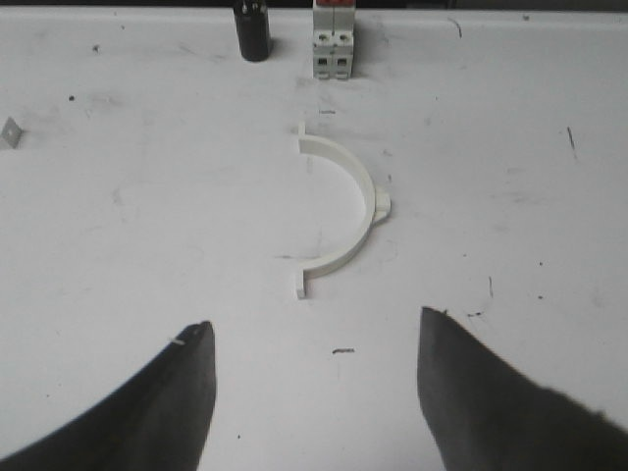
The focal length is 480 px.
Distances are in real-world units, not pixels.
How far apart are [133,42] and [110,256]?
22.6 centimetres

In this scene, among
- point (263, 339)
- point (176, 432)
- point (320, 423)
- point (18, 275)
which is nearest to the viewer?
point (176, 432)

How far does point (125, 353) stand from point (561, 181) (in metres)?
0.36

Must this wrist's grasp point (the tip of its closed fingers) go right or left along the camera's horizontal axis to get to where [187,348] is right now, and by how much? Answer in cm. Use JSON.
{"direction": "left", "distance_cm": 2.8}

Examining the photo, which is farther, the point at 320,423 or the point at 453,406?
the point at 320,423

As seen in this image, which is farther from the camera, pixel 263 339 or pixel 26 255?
pixel 26 255

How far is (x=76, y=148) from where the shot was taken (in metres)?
0.42

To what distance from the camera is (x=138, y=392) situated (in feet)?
0.27

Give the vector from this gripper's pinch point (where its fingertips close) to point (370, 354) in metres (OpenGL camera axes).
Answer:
(0.038, -0.059, -0.219)

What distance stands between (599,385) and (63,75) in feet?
1.66

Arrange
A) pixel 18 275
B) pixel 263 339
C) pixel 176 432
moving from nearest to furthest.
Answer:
pixel 176 432 → pixel 263 339 → pixel 18 275

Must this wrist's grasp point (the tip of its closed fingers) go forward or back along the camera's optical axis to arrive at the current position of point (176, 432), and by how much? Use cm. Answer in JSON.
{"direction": "back", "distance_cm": 3.0}

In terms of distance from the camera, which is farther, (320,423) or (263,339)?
(263,339)

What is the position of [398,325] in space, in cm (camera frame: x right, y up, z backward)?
(6.2, -7.2, -34.5)

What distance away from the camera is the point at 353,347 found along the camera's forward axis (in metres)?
0.34

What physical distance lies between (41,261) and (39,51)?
0.23 meters

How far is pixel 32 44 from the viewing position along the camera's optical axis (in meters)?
0.47

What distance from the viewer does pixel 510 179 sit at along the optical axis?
1.307 ft

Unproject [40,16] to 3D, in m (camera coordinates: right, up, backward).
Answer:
(-0.273, 0.210, -0.492)

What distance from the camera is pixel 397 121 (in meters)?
0.43

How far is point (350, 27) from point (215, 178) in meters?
0.17

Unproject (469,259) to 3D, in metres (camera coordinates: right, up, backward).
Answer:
(0.120, -0.027, -0.367)

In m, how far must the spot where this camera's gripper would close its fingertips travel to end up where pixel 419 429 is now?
0.23

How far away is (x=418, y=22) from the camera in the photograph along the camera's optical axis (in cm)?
48.1

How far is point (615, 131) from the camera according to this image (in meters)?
0.42

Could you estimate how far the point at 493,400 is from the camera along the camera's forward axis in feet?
0.25

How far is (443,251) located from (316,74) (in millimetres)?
200
